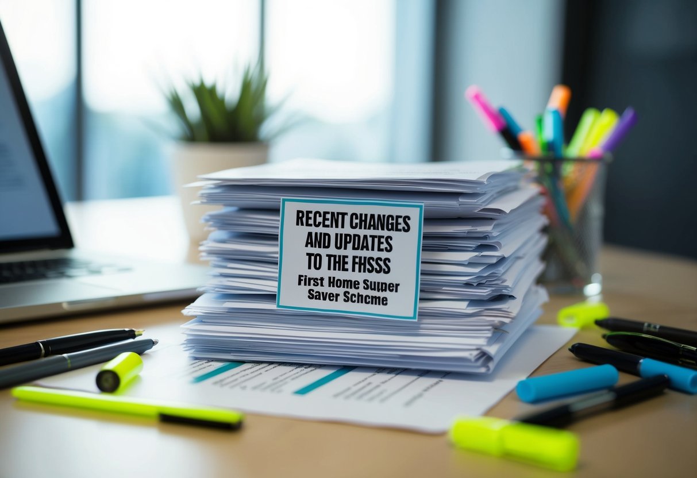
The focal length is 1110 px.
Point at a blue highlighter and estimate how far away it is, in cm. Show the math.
Location: (566, 383)
Endpoints: (516, 392), (619, 374)
Apparent size = sqrt((619 - 516)**2 + (392 - 374)**2) = 105 px
True size ~ 6.5 cm
Depth = focal length * true size / apparent size = 1110 * 6.5 / 105 = 68.7 cm
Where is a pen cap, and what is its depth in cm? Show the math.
Location: (517, 442)
Endpoints: (450, 429), (577, 453)
Apparent size = sqrt((577 - 450)**2 + (453 - 429)**2) = 129 px
True size ~ 7.0 cm
Depth = focal length * true size / apparent size = 1110 * 7.0 / 129 = 60.2 cm
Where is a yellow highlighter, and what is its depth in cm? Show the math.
Location: (133, 407)
Endpoints: (12, 390), (242, 419)
Apparent size = sqrt((242 - 12)**2 + (419 - 390)**2) = 232 px
True size ~ 13.8 cm
Depth = focal length * true size / apparent size = 1110 * 13.8 / 232 = 66.0 cm
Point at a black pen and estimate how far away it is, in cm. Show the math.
Location: (600, 403)
Endpoints: (518, 421), (670, 380)
Apparent size = sqrt((670 - 518)**2 + (421 - 380)**2) = 157 px
True size ~ 9.5 cm
Depth = focal length * true size / apparent size = 1110 * 9.5 / 157 = 67.2 cm
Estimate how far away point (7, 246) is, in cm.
102.1
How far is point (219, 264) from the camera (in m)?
0.78
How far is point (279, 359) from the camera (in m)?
0.75
